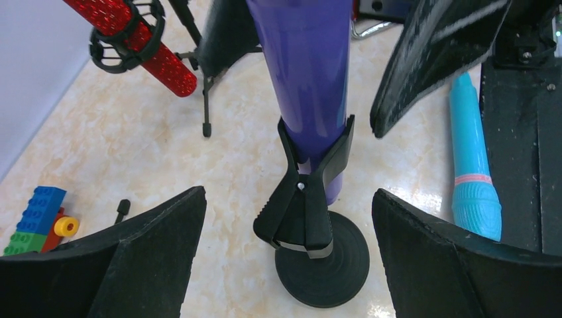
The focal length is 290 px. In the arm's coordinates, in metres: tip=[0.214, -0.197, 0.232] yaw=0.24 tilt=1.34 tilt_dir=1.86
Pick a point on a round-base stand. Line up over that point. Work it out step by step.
Round-base stand: pixel (323, 281)
Where the gripper would land: (285, 196)
Error right in the image ≈ -0.003 m
Error up in the image ≈ -0.028 m
Image right, in the arm's axes = (cos(yaw), sin(yaw)) = (cos(0.24), sin(0.24)) = (0.971, 0.238)
Image up, in the arm's axes = (-sin(yaw), cos(yaw)) = (-0.238, 0.971)
Move = error right · image right + error up · image up = -0.003 · (0.971, 0.238) + (-0.028) · (-0.238, 0.971) = (0.004, -0.028) m
Goal = tip + move = (0.214, -0.197) + (0.004, -0.028) = (0.218, -0.225) m
Length of the move = √(0.004² + (-0.028)²) = 0.028 m
Already lined up (within 0.02 m)? 0.028 ≥ 0.02, so no
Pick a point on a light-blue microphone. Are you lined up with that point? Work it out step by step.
Light-blue microphone: pixel (476, 207)
Where the gripper would land: (285, 196)
Error right in the image ≈ 0.164 m
Error up in the image ≈ 0.040 m, ignoring height (the point only appears below the landing spot because of the viewpoint)
Image right, in the arm's axes = (cos(yaw), sin(yaw)) = (cos(0.24), sin(0.24)) = (0.971, 0.238)
Image up, in the arm's axes = (-sin(yaw), cos(yaw)) = (-0.238, 0.971)
Move = error right · image right + error up · image up = 0.164 · (0.971, 0.238) + 0.040 · (-0.238, 0.971) = (0.150, 0.078) m
Goal = tip + move = (0.214, -0.197) + (0.150, 0.078) = (0.364, -0.119) m
Length of the move = √(0.150² + 0.078²) = 0.169 m
Lined up (within 0.02 m)? 0.169 ≥ 0.02, so no
